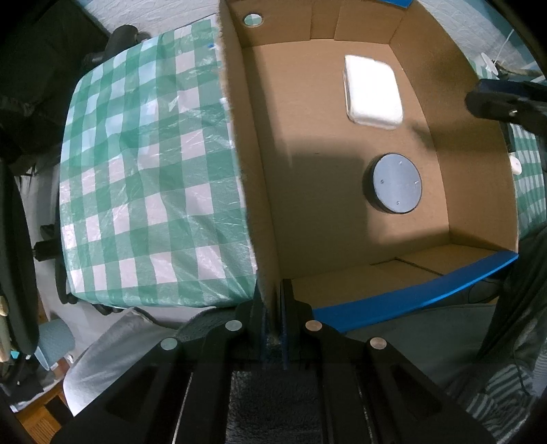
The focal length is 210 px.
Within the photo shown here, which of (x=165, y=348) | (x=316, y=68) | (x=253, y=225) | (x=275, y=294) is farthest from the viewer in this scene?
(x=316, y=68)

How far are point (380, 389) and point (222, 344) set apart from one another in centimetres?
5.6

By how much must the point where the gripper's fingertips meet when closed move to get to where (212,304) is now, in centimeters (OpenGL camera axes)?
(-6.4, -4.5, -7.9)

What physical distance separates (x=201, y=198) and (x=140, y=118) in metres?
0.15

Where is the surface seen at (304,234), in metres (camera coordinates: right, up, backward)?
(0.031, -0.004, -0.201)

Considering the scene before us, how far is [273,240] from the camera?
181mm

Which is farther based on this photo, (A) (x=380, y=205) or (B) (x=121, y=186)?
(B) (x=121, y=186)

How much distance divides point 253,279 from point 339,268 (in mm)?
87

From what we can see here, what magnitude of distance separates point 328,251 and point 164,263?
177mm

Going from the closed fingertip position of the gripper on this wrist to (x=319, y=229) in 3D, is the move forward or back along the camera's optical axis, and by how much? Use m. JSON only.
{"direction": "forward", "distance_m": 0.070}

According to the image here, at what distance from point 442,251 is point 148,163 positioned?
351 millimetres

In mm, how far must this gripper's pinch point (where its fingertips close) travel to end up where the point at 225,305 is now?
104

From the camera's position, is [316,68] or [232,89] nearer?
[232,89]

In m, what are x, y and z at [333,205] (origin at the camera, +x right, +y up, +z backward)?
(0.060, 0.024, -0.199)

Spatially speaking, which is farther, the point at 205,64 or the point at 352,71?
the point at 205,64

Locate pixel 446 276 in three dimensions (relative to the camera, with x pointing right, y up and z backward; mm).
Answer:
(116, -31, -102)

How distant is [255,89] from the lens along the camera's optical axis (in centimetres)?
19.6

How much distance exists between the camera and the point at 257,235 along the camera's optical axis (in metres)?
0.10

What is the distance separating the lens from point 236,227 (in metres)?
0.21

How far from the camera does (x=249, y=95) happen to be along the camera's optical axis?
196 millimetres

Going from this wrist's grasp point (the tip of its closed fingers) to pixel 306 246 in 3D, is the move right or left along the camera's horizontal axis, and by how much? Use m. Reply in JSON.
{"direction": "right", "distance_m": 0.033}

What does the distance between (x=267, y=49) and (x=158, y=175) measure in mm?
208

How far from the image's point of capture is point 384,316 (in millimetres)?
91

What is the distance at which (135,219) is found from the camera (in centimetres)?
21.4

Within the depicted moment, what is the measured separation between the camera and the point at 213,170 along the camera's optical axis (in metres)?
0.21

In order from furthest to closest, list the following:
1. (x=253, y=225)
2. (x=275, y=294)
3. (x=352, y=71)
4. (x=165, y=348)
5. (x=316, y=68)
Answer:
(x=316, y=68) > (x=352, y=71) > (x=275, y=294) > (x=253, y=225) > (x=165, y=348)

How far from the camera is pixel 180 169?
0.696 ft
